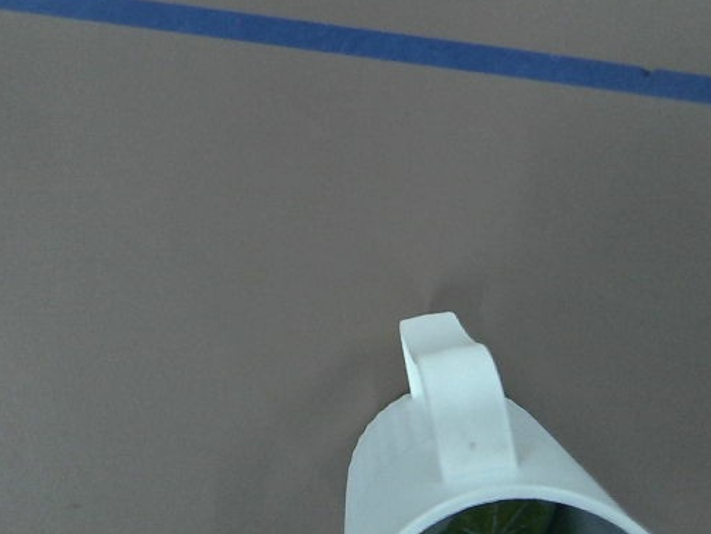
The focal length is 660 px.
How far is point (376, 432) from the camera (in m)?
0.227
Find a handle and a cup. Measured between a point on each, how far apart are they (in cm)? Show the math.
Handle: pixel (452, 373), depth ≈ 16.3 cm
Cup: pixel (452, 448), depth ≈ 16.0 cm
Offset in the image plane ≈ 1.8 cm
Depth offset = 16.3 − 16.0 = 0.3 cm
Distance = √(offset in the image plane² + depth offset²) = √(1.8² + 0.3²) = 1.8 cm
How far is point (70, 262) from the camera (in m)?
0.242
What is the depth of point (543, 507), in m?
0.220
